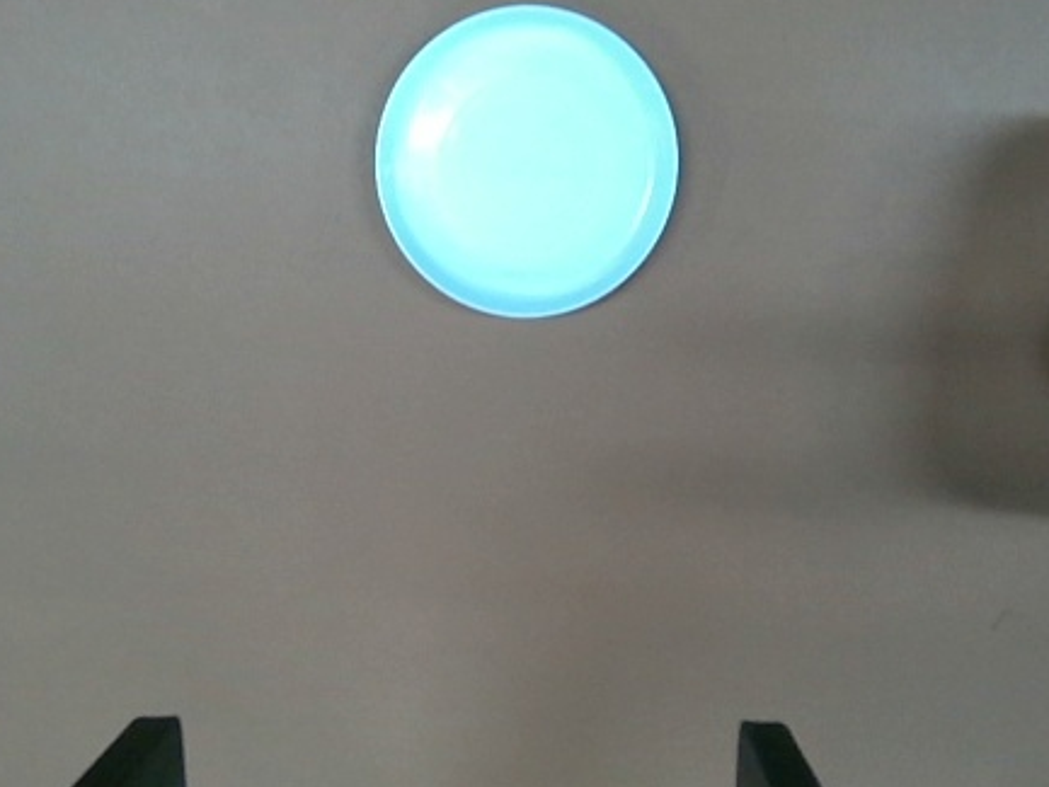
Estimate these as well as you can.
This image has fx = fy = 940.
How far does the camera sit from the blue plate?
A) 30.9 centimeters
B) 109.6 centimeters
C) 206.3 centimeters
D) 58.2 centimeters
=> D
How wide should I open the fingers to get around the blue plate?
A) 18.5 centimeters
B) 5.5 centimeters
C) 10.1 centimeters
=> A
